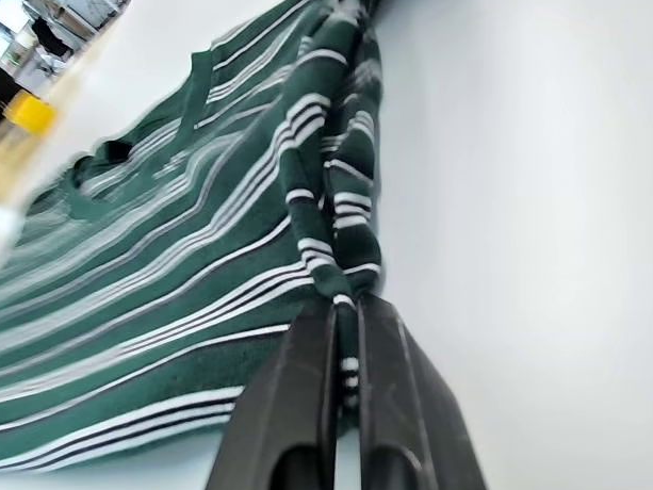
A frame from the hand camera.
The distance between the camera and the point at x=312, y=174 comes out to 0.112 m.
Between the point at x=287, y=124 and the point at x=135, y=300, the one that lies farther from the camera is the point at x=135, y=300.
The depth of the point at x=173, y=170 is 0.199 m.
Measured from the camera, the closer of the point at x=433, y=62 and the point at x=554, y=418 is the point at x=554, y=418.
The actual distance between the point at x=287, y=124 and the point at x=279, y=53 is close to 0.111 m.
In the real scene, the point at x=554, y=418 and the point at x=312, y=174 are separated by 0.096 m, point to point.
